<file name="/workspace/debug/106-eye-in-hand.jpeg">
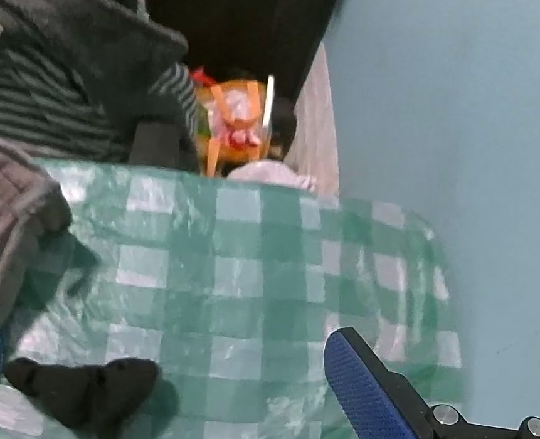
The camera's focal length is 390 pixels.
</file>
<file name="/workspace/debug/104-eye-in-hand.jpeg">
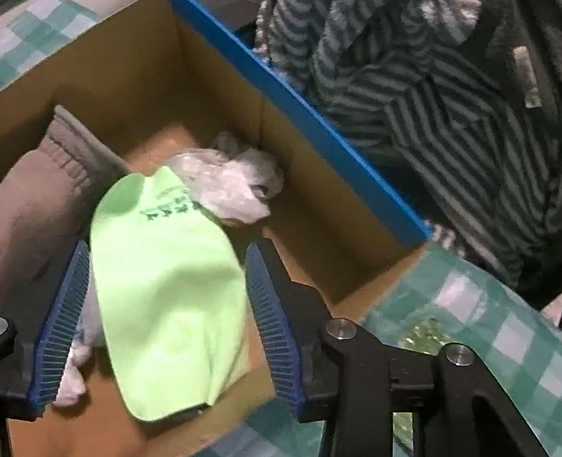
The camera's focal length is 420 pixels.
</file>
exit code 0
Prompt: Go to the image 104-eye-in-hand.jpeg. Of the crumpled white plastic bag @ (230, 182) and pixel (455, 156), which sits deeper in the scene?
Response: pixel (455, 156)

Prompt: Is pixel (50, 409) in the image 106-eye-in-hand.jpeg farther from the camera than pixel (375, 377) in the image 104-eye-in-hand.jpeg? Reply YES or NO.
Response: YES

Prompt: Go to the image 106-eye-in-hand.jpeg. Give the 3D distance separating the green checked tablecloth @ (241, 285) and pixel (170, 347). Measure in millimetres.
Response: 67 mm

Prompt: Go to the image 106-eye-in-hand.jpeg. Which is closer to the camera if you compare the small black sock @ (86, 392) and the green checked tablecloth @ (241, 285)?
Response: the small black sock

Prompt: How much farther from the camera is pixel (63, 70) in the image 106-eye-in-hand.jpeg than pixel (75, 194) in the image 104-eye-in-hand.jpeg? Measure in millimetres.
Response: 174 mm

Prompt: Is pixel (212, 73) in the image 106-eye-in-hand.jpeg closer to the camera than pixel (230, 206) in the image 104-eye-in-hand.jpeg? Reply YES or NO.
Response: NO

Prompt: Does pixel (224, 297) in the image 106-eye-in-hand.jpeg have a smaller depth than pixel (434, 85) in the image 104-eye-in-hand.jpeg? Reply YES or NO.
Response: YES

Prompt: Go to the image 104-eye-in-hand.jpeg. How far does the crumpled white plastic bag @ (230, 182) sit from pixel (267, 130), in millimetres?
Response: 41 mm

